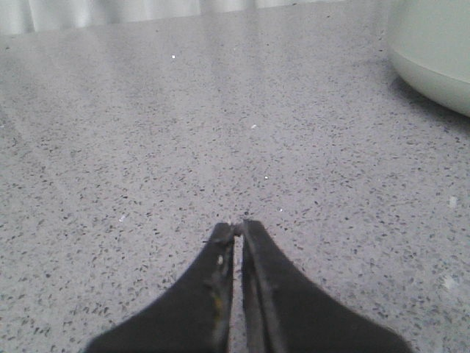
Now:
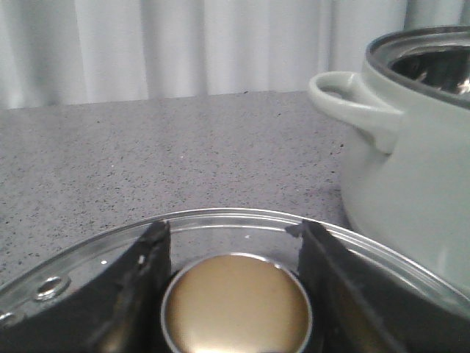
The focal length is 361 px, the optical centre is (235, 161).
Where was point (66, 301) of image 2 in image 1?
on the gripper
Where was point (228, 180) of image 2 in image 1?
[278, 60]
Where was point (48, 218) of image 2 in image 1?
[125, 87]
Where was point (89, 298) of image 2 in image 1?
on the gripper
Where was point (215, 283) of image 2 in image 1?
out of view
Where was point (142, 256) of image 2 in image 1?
on the gripper
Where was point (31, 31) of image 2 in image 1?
out of view
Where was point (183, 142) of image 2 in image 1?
[236, 39]
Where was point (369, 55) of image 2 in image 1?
out of view
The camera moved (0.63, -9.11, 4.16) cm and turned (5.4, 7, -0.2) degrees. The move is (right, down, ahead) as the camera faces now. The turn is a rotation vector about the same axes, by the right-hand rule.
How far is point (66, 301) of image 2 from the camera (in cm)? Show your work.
Match in image 1: it moves with the camera, so can't triangulate
Depth ≈ 6.8 cm
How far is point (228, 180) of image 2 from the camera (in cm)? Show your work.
Match in image 1: (278, 60)
Lens distortion: small
With the camera's turn undone = (278, 60) rotated by (-5.4, -7, 0.2) degrees = (234, 97)
Shift in y = 97 − 180 = -83 px
Pixels from centre = 97 − 161 = -64 px
Depth = (focal length × move down − pixels from centre × move ahead) ÷ shift = (361 × (-9.11) − (-64) × 4.16) ÷ (-83) = (-3288.71 − (-266.24)) ÷ (-83) = -3022.47 ÷ (-83) = 36.4 cm
